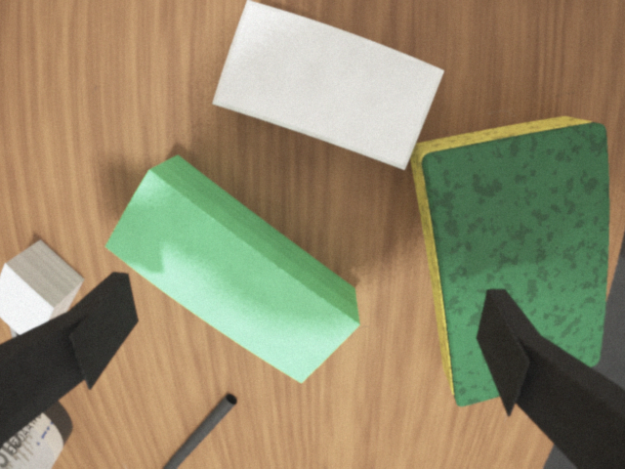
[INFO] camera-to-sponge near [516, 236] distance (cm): 13.5
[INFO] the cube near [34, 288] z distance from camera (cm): 15.0
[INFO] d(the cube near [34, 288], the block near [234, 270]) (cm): 9.0
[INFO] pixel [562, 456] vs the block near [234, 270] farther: pixel [562, 456]
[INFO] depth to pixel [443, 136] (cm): 15.2
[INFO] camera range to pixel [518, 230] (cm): 13.4
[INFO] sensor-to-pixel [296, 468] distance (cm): 21.5
